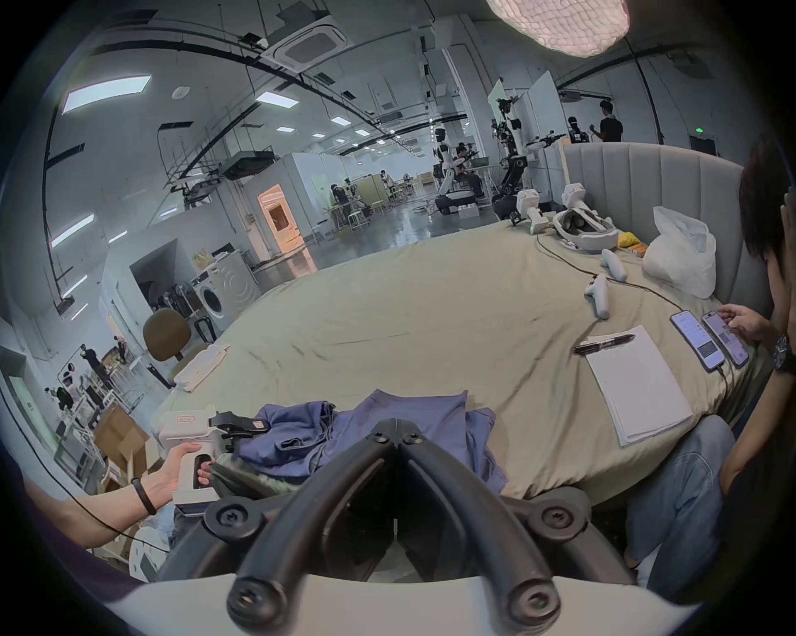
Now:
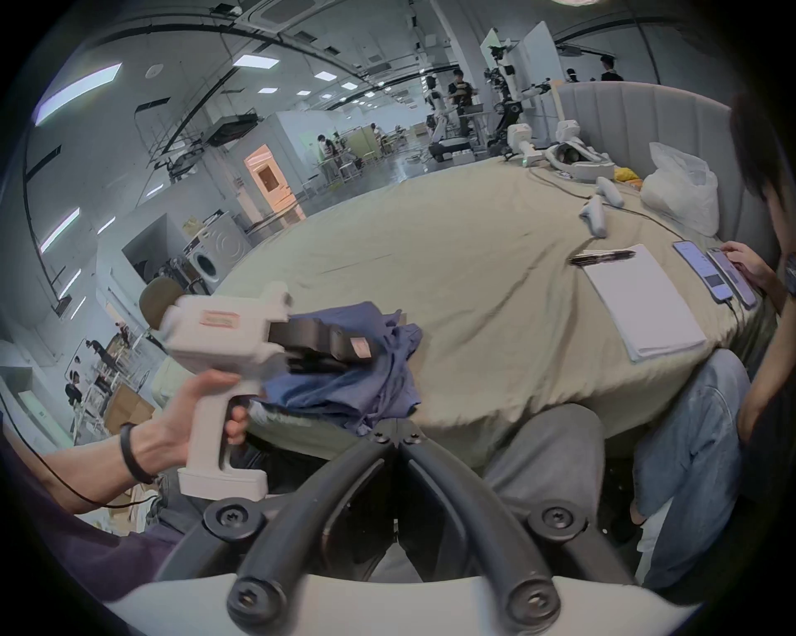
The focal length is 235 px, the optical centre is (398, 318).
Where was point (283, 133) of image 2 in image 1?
[297, 174]
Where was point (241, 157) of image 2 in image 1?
[255, 194]
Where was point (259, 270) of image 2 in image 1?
[262, 327]
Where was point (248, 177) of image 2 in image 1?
[260, 214]
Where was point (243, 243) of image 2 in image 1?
[250, 284]
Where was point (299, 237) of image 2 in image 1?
[302, 296]
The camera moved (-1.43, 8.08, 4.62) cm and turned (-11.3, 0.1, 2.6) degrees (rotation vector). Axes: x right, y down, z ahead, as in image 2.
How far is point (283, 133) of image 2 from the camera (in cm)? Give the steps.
Same point in image 1: (297, 174)
Lens distortion: too large to triangulate
Estimated depth ~ 474.2 cm
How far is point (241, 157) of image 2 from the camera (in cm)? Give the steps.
Same point in image 1: (255, 194)
Lens distortion: too large to triangulate
Estimated depth ~ 506.8 cm
